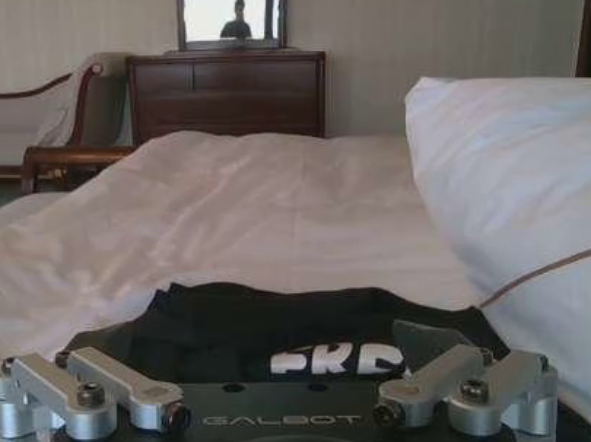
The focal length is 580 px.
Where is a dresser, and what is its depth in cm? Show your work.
Location: (235, 92)
Edges: (130, 98), (324, 91)
Size in pixels = √((324 - 130)² + (98 - 91)²) = 194 px
Real size ≈ 112.5 cm
Depth = focal length × real size / size in pixels = 580 × 112.5 / 194 = 336.3 cm
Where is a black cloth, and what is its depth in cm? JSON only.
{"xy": [212, 333], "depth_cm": 52.0}
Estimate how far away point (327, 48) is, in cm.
361.3
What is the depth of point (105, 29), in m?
3.746
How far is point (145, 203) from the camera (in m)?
1.071
